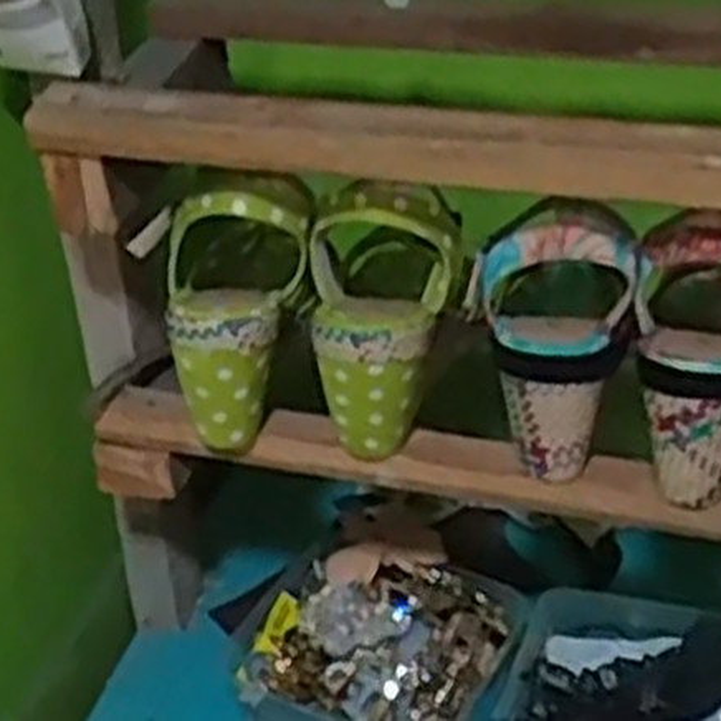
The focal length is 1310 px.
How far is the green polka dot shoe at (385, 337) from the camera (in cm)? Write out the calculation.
Opposite edges: (382, 181), (382, 460)
Real size parallel to the image plane ≈ 14.9 cm
Size in pixels = 460 - 181 = 279 px
Distance from the camera = focal length · real size / size in pixels = 1310 · 14.9 / 279 = 70.0 cm
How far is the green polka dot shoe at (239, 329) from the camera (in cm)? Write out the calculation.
Opposite edges: (246, 173), (216, 451)
Real size parallel to the image plane ≈ 15.2 cm
Size in pixels = √((246 - 216)² + (451 - 173)²) = 280 px
Distance from the camera = focal length · real size / size in pixels = 1310 · 15.2 / 280 = 71.1 cm
